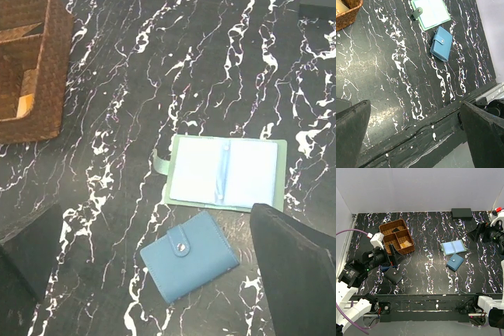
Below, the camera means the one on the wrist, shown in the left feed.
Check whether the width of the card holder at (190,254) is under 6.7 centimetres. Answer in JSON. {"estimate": false}
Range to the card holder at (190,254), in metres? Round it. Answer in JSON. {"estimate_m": 0.43}
